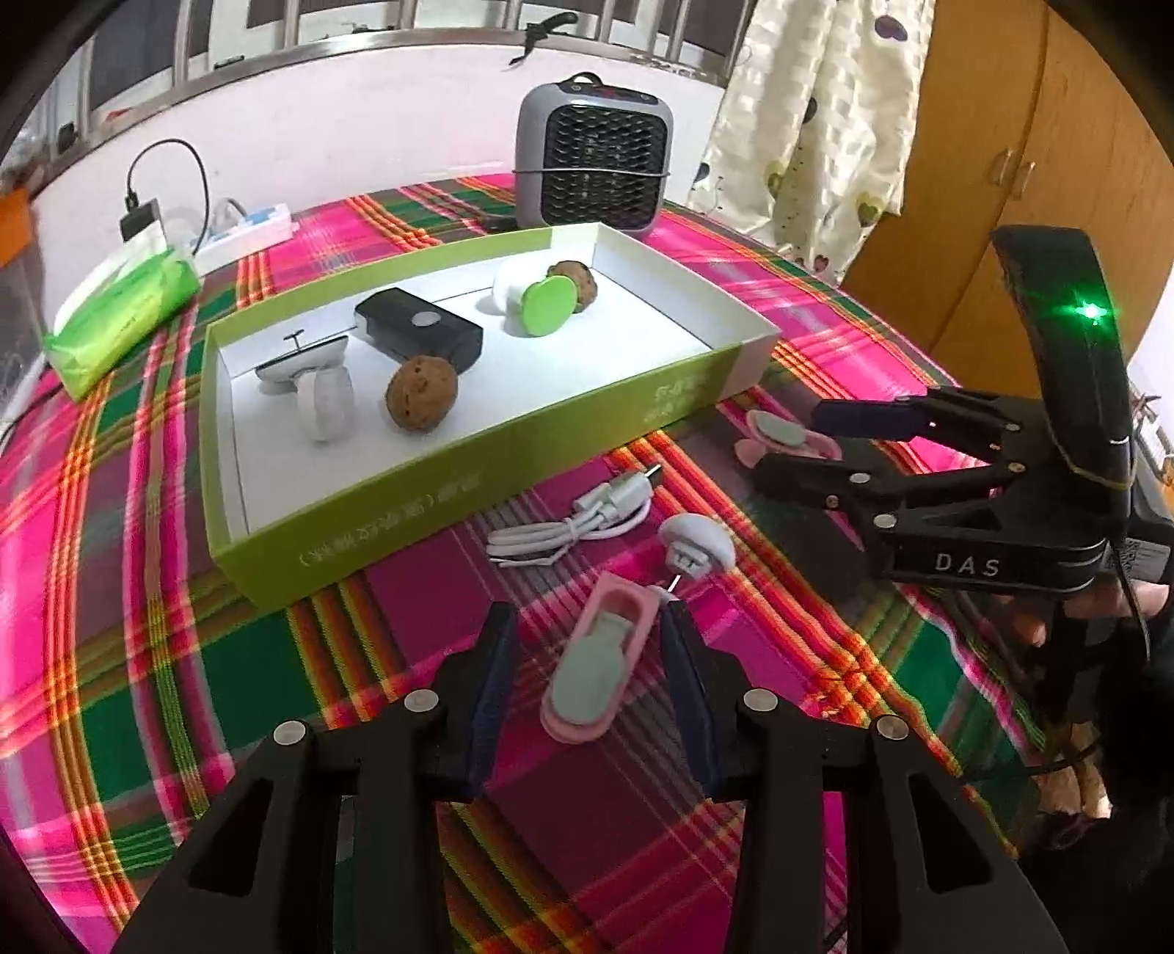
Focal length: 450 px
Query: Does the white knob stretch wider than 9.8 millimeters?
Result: Yes
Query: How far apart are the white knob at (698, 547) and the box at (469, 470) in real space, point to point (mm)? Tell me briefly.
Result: About 70 millimeters.
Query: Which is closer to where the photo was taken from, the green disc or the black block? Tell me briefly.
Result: The black block, it seems.
